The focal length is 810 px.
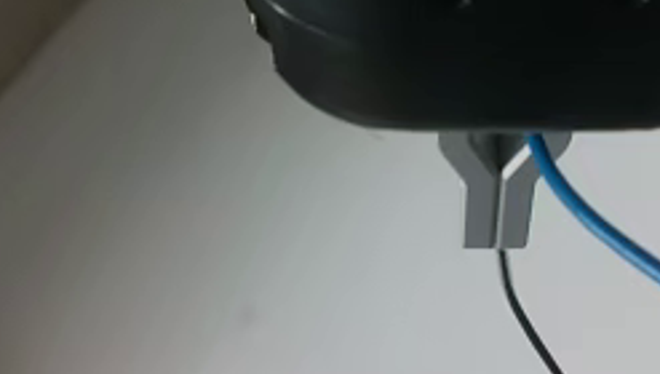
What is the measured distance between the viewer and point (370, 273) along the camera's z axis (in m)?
1.319

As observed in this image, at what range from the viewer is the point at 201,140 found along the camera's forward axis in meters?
1.744

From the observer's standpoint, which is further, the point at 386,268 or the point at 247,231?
the point at 247,231

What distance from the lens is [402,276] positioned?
128.3cm

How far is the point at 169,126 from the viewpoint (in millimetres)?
1827

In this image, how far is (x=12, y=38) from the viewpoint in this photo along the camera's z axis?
88.96 inches

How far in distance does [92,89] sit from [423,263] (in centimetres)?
113.0

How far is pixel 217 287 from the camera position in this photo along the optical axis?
1.484 meters

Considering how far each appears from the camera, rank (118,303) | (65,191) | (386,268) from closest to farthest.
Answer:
(386,268), (118,303), (65,191)

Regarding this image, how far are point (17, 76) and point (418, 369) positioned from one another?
1573mm

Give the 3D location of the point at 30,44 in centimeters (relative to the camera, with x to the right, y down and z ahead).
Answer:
(-78.8, -38.0, 229.7)

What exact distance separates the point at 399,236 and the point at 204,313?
0.386 m

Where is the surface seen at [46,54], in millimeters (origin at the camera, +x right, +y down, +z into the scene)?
(-745, -351, 2287)

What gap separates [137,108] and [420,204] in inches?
33.55

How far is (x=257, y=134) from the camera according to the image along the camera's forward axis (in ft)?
5.447

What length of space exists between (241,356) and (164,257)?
0.320 metres

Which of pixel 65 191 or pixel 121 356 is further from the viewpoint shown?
pixel 65 191

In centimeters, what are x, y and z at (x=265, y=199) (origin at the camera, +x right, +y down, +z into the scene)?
(-11.9, 2.3, 154.5)

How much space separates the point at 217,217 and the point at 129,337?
26.8cm

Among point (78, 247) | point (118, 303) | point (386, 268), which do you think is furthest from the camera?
point (78, 247)

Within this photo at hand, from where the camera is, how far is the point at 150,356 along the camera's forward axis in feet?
4.830

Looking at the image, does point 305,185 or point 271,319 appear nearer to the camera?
point 271,319

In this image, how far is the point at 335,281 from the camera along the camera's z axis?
4.430ft
